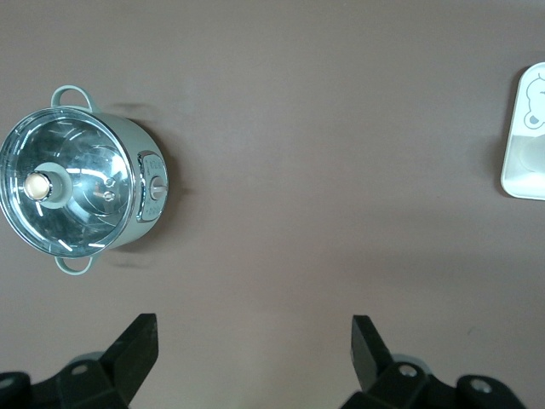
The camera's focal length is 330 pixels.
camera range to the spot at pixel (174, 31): 603 millimeters
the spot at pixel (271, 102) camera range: 599 millimeters
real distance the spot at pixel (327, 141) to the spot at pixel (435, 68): 218 millimeters
